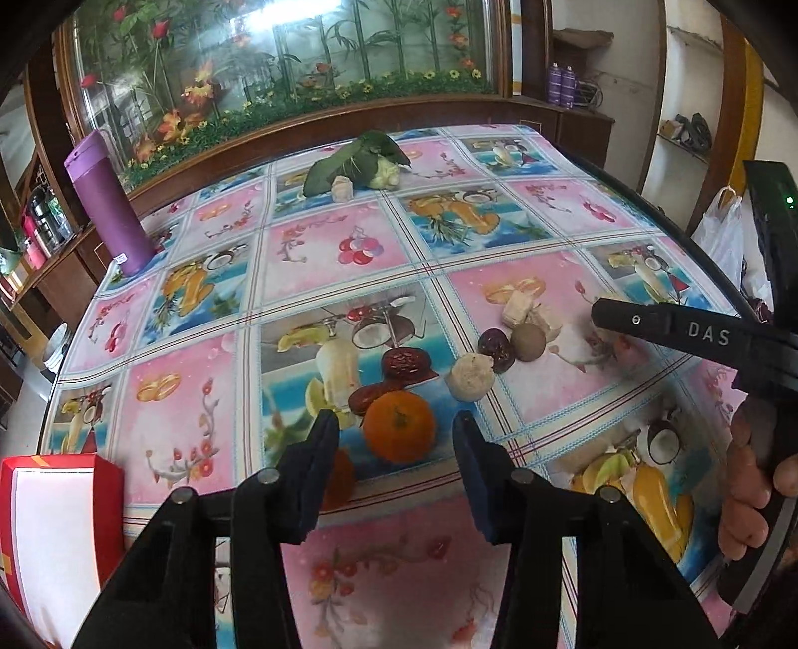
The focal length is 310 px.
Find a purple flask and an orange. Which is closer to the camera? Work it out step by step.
Purple flask: pixel (552, 95), depth ≈ 90.5 cm
Orange: pixel (400, 422), depth ≈ 12.9 cm
Depths: 12.9 < 90.5
Closer: orange
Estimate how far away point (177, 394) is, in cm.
18.1
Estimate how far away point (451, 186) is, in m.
0.328
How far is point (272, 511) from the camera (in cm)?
6.6
